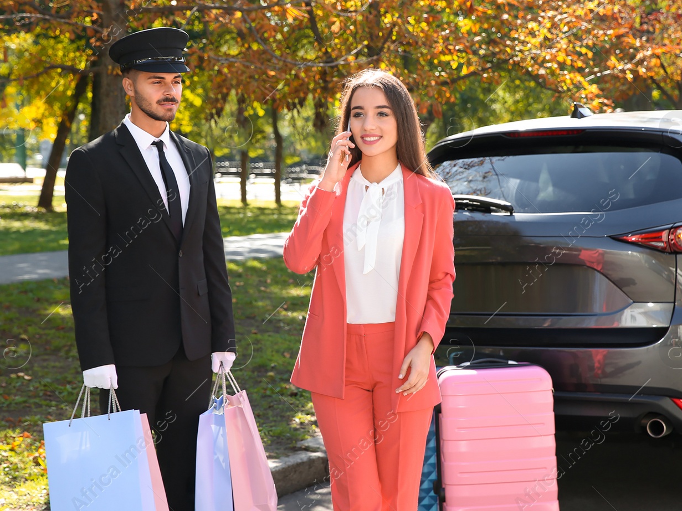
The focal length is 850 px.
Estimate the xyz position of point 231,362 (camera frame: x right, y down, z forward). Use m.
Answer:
(-0.42, 0.41, 3.27)

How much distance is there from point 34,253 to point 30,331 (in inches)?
243

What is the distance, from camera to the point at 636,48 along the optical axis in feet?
33.8

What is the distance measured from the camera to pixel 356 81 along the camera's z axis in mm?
2991

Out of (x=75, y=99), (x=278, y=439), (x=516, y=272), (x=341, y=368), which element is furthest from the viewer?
(x=75, y=99)

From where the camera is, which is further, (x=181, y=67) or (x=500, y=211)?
(x=500, y=211)

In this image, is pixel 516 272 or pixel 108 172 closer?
pixel 108 172

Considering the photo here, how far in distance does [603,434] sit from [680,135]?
2.21 metres

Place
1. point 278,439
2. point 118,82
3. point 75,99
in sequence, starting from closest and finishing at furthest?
point 278,439 < point 118,82 < point 75,99

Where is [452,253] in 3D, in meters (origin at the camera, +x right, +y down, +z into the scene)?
(0.40, -0.01, 3.02)

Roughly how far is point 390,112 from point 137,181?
0.96m

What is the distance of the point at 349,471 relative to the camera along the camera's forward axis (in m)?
2.87

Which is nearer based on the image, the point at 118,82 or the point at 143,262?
the point at 143,262

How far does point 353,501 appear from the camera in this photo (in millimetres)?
2867

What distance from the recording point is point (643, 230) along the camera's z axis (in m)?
3.88

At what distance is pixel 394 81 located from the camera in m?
2.95

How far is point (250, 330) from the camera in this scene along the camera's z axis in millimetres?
8520

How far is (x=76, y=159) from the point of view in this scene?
3.05m

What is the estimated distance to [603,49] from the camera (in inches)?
471

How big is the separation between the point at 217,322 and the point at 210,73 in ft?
15.5

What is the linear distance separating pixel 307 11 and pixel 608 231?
4.77 m

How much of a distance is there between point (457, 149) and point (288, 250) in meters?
1.97

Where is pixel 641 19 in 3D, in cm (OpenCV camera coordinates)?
(436, -342, 1222)
